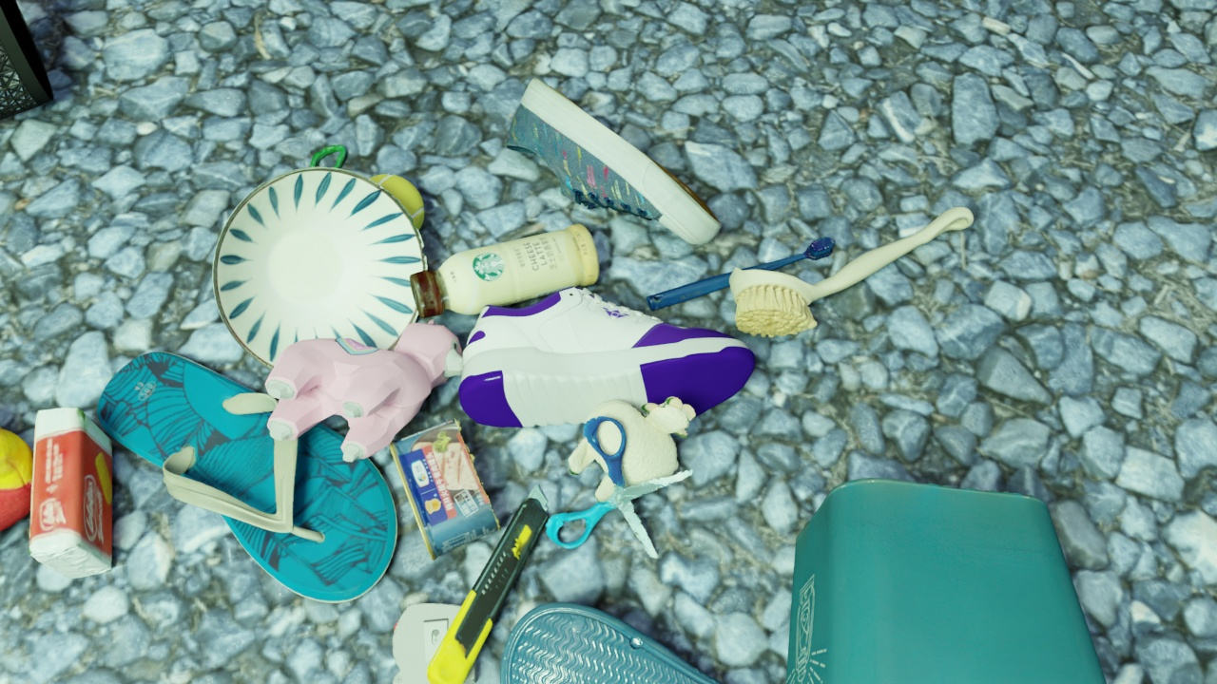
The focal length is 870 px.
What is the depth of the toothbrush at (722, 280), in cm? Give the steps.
Edge pixels: (648, 306), (834, 243)
True size parallel to the image plane: about 18.3 cm
Apparent size = sqrt((834 - 648)^2 + (306 - 243)^2) = 196 px
Depth = focal length * true size / apparent size = 870 * 18.3 / 196 = 81.2 cm
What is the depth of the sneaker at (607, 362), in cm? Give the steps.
Edge pixels: (461, 375), (752, 351)
True size parallel to the image plane: about 24.8 cm
Apparent size = sqrt((752 - 461)^2 + (375 - 351)^2) = 292 px
Depth = focal length * true size / apparent size = 870 * 24.8 / 292 = 73.9 cm
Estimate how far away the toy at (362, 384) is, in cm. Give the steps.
Edge pixels: (265, 389), (461, 359)
True size parallel to the image plane: about 15.9 cm
Apparent size = sqrt((461 - 265)^2 + (389 - 359)^2) = 198 px
Depth = focal length * true size / apparent size = 870 * 15.9 / 198 = 69.9 cm
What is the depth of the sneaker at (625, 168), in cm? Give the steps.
Edge pixels: (517, 108), (706, 243)
True size parallel to the image plane: about 22.2 cm
Apparent size = sqrt((706 - 517)^2 + (243 - 108)^2) = 232 px
Depth = focal length * true size / apparent size = 870 * 22.2 / 232 = 83.2 cm
